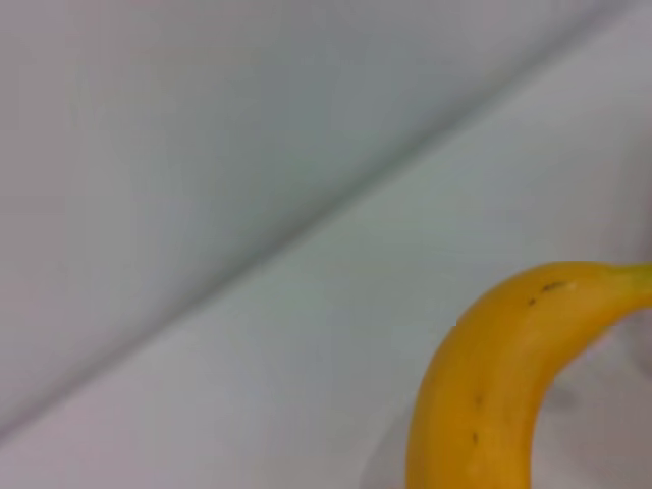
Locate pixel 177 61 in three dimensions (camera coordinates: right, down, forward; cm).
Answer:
(-7.8, -10.2, 34.4)

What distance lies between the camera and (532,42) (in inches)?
20.88

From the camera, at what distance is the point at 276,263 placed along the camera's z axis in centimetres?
41.8

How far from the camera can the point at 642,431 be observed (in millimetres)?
290

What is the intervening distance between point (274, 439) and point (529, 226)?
8.03 inches

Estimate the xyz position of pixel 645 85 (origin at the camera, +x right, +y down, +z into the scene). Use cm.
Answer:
(25.0, -12.5, 48.1)

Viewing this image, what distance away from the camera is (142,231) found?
0.381 meters

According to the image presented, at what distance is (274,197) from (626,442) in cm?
25.7

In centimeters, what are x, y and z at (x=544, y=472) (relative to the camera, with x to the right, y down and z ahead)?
(10.1, 10.1, 28.2)

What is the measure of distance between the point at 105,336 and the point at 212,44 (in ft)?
0.643

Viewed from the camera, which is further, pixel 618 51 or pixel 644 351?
pixel 618 51

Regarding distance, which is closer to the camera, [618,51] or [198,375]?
[198,375]

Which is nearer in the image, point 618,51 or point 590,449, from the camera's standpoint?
point 590,449

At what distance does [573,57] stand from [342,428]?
385 millimetres

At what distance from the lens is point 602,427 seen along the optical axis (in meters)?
0.294

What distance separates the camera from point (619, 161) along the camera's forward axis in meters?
0.421

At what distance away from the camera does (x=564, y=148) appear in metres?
0.441

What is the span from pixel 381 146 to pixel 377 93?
0.044 metres

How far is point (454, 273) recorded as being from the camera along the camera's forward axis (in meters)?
0.377

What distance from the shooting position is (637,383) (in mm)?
304

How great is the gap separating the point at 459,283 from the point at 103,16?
0.792 feet
